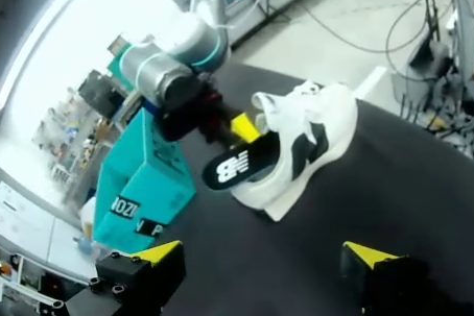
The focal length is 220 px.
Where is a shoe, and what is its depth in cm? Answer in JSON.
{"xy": [312, 120], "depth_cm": 34.6}
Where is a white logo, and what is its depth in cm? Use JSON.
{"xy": [236, 165], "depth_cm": 30.0}
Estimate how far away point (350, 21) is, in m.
2.03
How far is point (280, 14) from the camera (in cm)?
298.9
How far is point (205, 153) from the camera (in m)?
0.60
